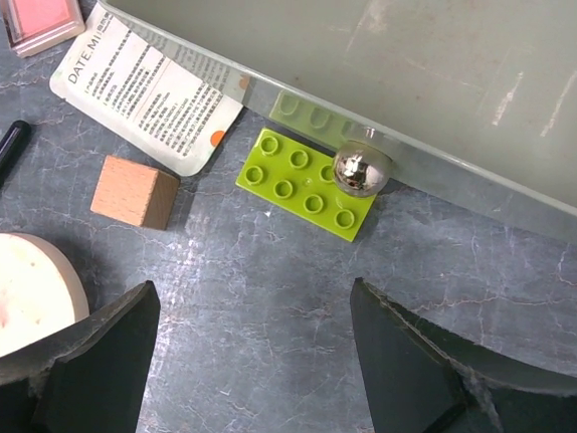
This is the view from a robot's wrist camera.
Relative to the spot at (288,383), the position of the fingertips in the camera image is higher.
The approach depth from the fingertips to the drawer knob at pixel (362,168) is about 4 centimetres.
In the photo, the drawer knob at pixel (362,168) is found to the right of the gripper.
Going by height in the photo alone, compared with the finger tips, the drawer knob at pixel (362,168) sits higher.
